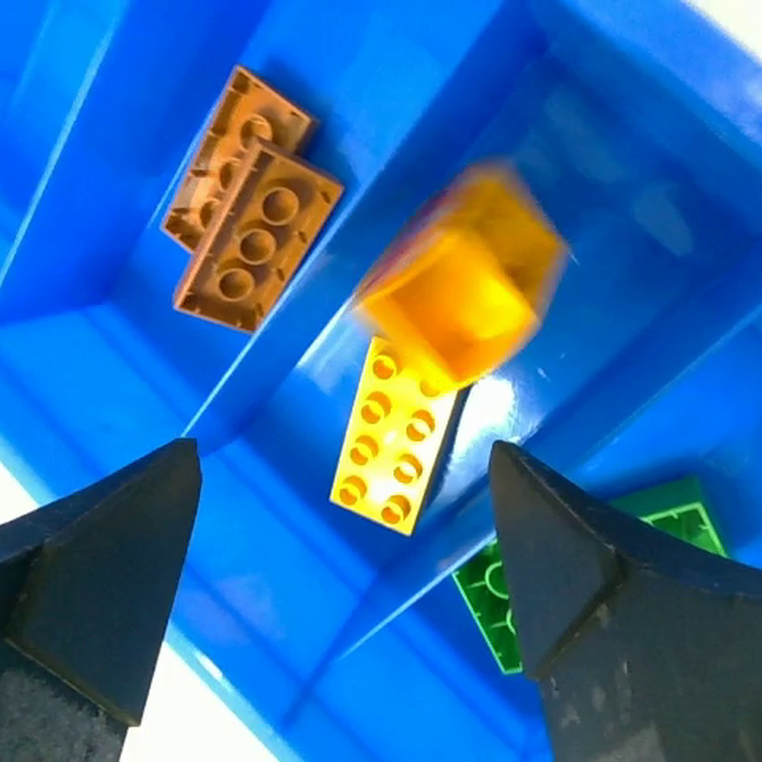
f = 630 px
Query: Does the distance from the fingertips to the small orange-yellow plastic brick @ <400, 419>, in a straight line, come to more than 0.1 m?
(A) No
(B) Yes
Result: (A) No
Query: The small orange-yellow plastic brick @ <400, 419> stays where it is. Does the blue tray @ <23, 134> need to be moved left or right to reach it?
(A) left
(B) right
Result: (B) right
